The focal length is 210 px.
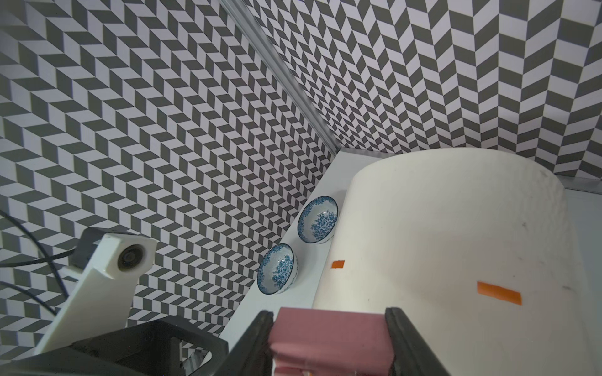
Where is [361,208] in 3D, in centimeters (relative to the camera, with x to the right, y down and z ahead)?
(4.2, 1.1, 18.7)

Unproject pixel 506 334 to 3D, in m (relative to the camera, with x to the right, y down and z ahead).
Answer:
(0.104, 0.070, 0.114)

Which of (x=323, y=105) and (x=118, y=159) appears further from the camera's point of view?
(x=323, y=105)

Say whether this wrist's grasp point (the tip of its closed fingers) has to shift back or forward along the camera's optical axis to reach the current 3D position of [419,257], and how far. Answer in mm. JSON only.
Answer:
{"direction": "forward", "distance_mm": 46}

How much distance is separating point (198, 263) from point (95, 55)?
445 millimetres

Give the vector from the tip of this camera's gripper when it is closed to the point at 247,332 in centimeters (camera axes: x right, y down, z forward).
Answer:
(-2.9, -0.5, -2.0)

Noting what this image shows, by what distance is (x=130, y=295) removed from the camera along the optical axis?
18.2 centimetres

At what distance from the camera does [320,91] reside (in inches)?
21.27

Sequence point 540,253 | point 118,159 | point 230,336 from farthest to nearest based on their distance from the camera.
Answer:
point 230,336 > point 118,159 > point 540,253

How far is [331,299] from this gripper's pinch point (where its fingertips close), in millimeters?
72

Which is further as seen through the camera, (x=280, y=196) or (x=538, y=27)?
(x=280, y=196)

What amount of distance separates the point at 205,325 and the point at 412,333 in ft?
2.334

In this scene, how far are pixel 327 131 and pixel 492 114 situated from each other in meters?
0.425

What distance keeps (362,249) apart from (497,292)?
82 millimetres

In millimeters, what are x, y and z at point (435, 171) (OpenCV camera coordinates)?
(96, -18, 167)

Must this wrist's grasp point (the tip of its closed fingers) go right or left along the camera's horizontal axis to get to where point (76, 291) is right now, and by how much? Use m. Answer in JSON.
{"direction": "left", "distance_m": 0.171}

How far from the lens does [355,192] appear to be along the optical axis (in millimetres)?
205

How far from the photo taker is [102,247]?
0.161 metres

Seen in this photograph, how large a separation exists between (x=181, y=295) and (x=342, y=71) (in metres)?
0.644

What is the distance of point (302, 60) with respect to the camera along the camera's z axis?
488mm

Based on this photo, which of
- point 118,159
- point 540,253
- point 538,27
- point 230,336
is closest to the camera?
point 540,253

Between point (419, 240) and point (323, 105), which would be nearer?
point (419, 240)

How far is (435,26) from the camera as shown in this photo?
277 mm

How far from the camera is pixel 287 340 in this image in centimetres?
7.2

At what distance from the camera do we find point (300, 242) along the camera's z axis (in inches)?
22.14

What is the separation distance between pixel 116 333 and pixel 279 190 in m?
0.505

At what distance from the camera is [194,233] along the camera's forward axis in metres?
0.533
